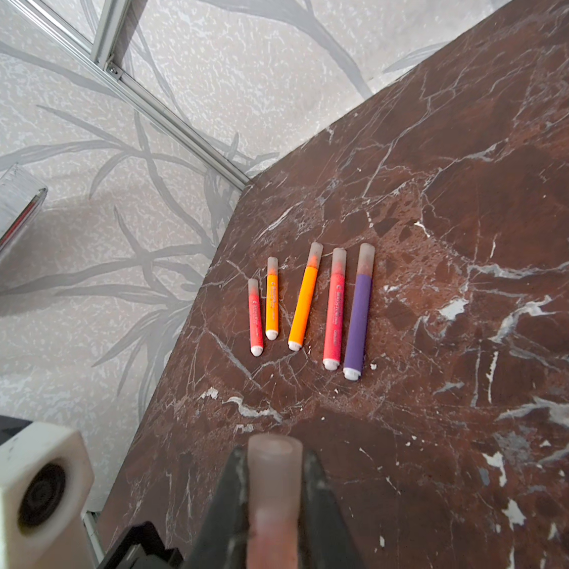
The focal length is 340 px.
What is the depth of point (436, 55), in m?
0.458
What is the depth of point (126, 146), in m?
0.747
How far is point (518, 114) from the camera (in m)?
0.305
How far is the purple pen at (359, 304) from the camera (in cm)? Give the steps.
Physical size: about 13.4 cm
Edges: (351, 380), (366, 243)
Apparent size = sqrt((366 - 351)^2 + (380 - 243)^2) = 138 px
Depth = focal length * physical size / apparent size = 340 * 13.4 / 138 = 33.0 cm
